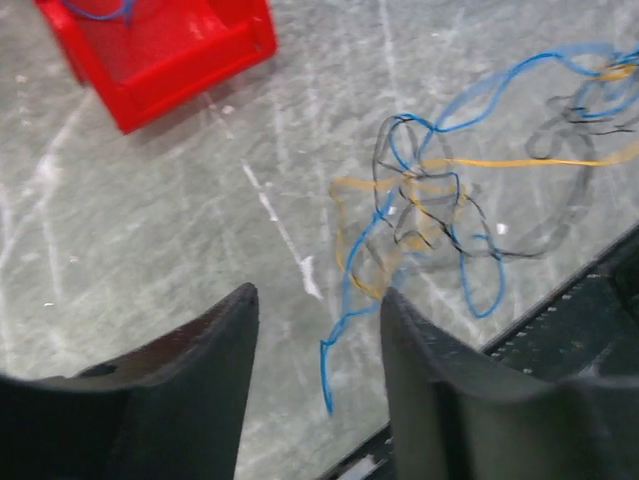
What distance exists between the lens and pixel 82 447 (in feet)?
0.17

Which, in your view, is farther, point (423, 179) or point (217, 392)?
point (423, 179)

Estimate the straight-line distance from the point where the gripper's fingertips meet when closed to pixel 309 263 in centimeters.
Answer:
16.3

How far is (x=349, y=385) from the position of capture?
0.31 meters

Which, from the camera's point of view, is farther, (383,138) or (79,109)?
(383,138)

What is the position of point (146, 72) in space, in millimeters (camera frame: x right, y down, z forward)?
(-101, -98, 255)

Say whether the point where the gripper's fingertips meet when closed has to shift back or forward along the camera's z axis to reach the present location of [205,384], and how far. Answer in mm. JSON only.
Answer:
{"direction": "back", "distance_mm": 61}

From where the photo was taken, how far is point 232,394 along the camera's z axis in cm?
11.1

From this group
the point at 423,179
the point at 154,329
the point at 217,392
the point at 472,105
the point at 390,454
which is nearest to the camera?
the point at 217,392

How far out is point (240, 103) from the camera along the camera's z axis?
317mm

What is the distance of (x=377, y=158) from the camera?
34.2 cm

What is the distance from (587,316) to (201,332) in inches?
15.29

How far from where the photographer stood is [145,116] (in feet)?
0.87

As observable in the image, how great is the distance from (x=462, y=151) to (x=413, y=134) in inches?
1.90

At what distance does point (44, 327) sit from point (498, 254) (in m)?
0.33

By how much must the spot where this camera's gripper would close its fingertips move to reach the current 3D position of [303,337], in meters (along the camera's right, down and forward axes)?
(-0.011, 0.050, 0.153)

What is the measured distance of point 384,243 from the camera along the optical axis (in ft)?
1.09

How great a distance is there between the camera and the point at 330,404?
0.985ft

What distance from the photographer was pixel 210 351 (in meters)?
0.09

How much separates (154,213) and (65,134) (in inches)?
2.89

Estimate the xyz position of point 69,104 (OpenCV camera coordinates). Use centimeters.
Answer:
(-16.1, -8.7, 28.4)

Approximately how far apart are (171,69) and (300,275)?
0.15m

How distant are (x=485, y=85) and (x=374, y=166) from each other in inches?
5.68

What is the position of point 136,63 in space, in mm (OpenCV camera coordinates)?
(-125, -120, 298)

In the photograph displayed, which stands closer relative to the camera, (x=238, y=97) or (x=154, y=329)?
(x=154, y=329)

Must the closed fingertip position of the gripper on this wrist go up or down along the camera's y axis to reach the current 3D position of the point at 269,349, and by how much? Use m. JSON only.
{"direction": "down", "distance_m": 0.056}

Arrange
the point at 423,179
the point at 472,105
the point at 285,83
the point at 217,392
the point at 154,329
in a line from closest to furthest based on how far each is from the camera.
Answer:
the point at 217,392
the point at 154,329
the point at 285,83
the point at 423,179
the point at 472,105
